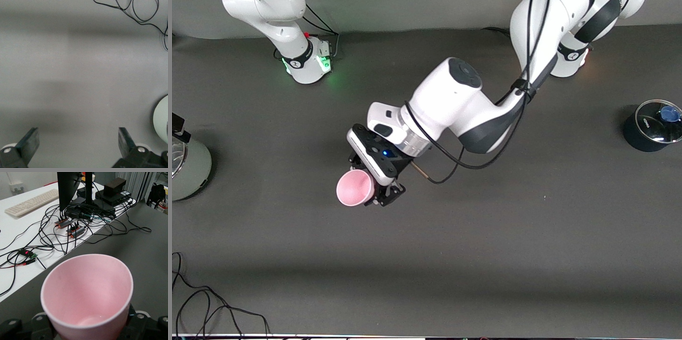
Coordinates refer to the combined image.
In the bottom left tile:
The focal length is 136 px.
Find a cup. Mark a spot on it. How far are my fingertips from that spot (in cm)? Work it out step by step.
Where the fingertips would meet: at (94, 308), depth ~ 16.4 cm
Cup: at (88, 287), depth ~ 15.6 cm
Forward = object depth - fingertip depth = 15.6 - 16.4 = -0.8 cm
Right of the fingertips ~ -0.7 cm
Down from the fingertips ~ -2.8 cm
Total distance = sqrt(forward**2 + right**2 + down**2) = sqrt((-0.8)**2 + (-0.7)**2 + (-2.8)**2) = 3.0 cm
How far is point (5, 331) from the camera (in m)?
0.094
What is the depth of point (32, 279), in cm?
59.2
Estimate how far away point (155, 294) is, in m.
0.608
